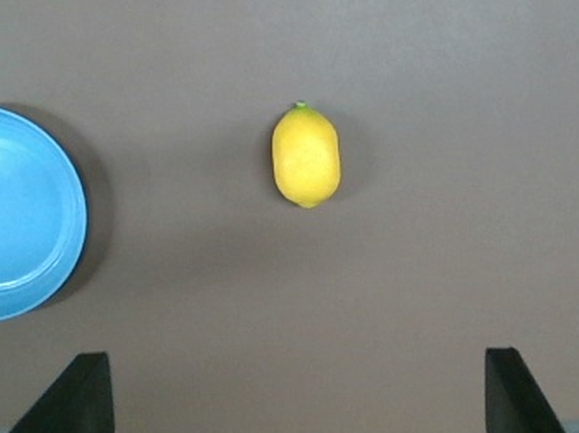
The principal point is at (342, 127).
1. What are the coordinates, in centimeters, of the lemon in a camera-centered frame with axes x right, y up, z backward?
(-2.9, -3.2, -53.4)
